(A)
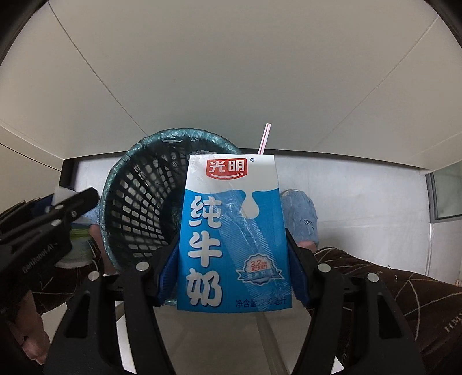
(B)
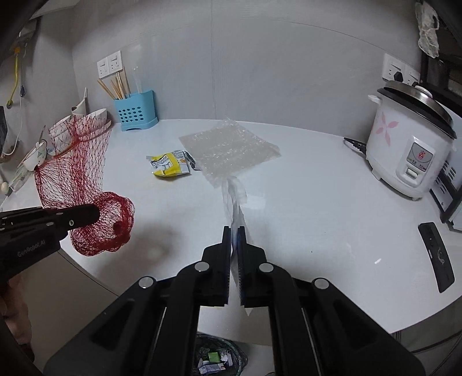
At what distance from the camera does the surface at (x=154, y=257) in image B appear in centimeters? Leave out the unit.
21.1
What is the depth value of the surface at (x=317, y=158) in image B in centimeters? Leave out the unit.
38.5
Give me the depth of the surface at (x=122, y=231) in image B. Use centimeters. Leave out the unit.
12.9
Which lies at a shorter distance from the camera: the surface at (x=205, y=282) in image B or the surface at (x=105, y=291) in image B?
surface at (x=205, y=282) in image B
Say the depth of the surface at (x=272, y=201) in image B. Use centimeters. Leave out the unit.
28.4
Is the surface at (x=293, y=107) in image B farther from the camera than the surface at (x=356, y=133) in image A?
Yes.
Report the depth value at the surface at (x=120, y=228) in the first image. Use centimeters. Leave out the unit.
26.1
